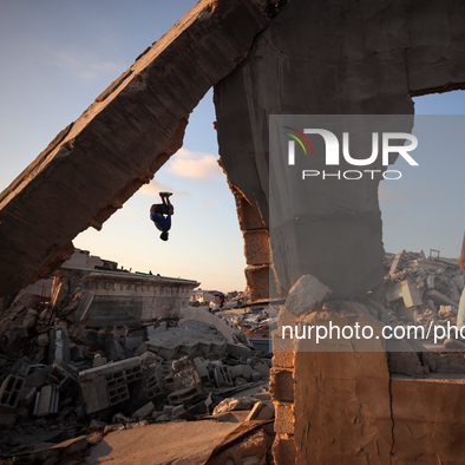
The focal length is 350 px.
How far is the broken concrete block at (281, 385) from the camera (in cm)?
296.3
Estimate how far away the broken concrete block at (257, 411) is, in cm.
400.8
